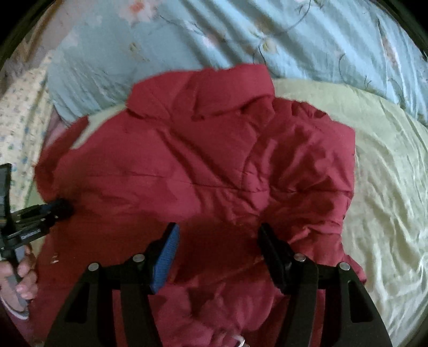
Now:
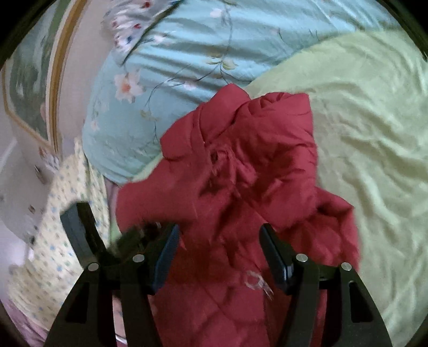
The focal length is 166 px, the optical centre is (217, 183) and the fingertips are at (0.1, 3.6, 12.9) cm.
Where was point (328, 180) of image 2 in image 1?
[342, 238]
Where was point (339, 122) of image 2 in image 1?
[367, 179]
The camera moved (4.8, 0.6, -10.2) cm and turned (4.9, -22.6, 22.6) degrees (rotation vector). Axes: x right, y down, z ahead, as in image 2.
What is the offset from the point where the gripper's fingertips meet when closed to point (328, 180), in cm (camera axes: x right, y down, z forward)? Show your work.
Same point in image 1: (342, 238)
Lens distortion: too large to triangulate
Estimated depth ≈ 16.3 cm
Right of the camera ≈ 13.1 cm
Down from the camera ≈ -0.3 cm
Offset = (right, down, depth) - fingertips = (13.1, -0.3, 16.3) - (0.1, 3.6, 12.9) = (13.0, -3.9, 3.4) cm
Is that point where the fingertips would close? no
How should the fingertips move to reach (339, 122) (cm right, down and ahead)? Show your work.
Same point in image 1: (367, 179)
Lens distortion: too large to triangulate
Estimated depth ≈ 16.5 cm
Right of the camera ≈ 16.3 cm
Down from the camera ≈ -8.1 cm
Offset = (right, down, depth) - fingertips = (16.3, -8.1, 16.5) - (0.1, 3.6, 12.9) = (16.2, -11.7, 3.6) cm
Is that point where the fingertips would close? no
